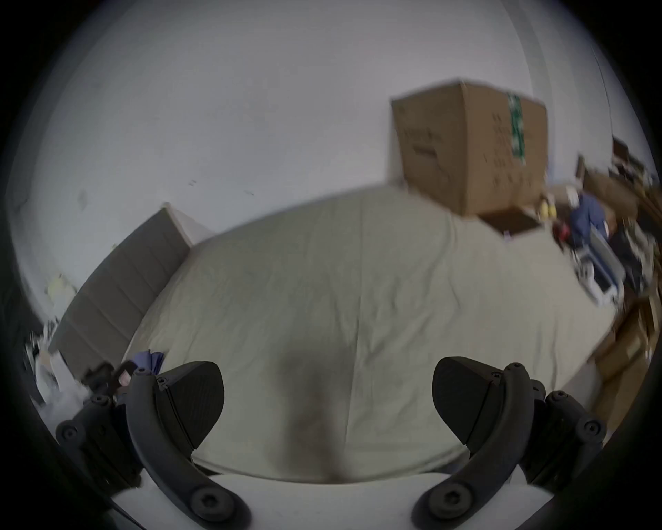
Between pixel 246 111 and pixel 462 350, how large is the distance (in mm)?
1277

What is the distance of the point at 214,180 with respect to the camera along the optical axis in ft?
3.200

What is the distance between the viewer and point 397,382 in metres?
0.280

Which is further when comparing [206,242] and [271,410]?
[206,242]

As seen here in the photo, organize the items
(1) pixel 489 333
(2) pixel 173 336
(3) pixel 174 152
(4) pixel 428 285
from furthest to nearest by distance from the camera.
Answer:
(3) pixel 174 152, (2) pixel 173 336, (4) pixel 428 285, (1) pixel 489 333

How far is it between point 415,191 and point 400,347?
27.78 inches

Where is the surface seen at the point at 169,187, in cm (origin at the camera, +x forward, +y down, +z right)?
(93.2, -51.3, -106.3)

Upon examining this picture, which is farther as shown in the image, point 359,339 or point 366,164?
point 366,164

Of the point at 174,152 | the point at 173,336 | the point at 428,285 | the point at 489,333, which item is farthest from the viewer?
the point at 174,152

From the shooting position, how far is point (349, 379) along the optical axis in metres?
0.307

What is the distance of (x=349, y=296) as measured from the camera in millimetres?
450

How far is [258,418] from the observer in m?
0.281

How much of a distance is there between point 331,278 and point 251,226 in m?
0.703

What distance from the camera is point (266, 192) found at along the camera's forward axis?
1.071 metres

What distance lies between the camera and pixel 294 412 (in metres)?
0.281

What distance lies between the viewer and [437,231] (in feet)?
1.761

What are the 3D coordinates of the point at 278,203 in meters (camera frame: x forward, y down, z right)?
(1.121, -0.378, -0.317)

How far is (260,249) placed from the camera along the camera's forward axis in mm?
757

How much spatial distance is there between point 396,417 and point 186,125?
1.486m

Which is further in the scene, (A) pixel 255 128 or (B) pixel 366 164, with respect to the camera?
(B) pixel 366 164

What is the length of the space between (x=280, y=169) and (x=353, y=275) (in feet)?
2.721

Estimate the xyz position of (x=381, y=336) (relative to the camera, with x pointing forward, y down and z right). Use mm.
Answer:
(352, 136, 97)

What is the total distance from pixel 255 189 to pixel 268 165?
0.170 meters
